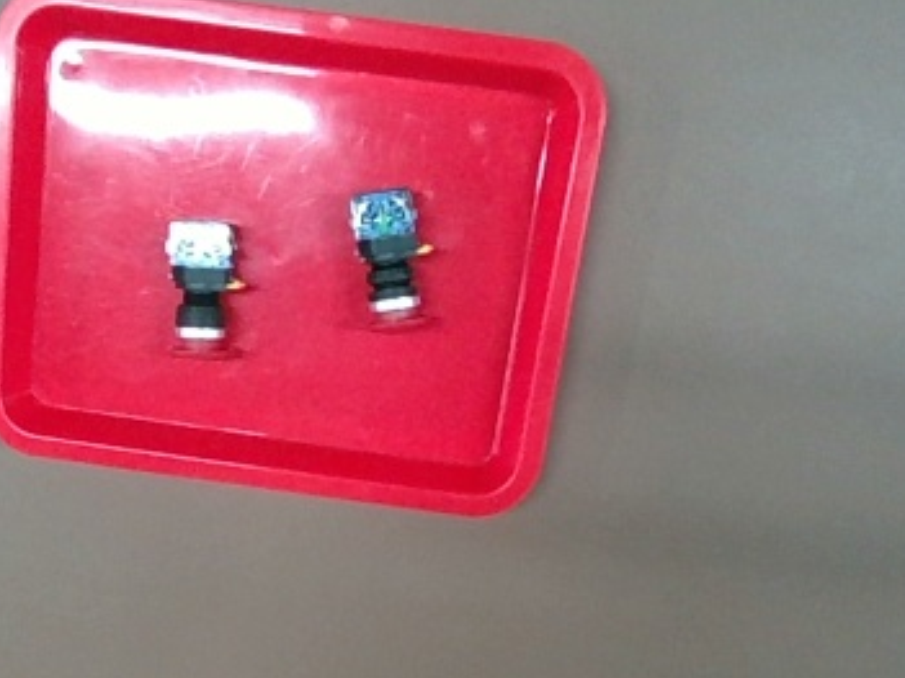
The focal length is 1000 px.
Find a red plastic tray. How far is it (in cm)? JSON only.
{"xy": [150, 109], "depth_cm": 57.1}
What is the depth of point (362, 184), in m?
0.58
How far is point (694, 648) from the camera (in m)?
0.64
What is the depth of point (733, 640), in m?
0.64
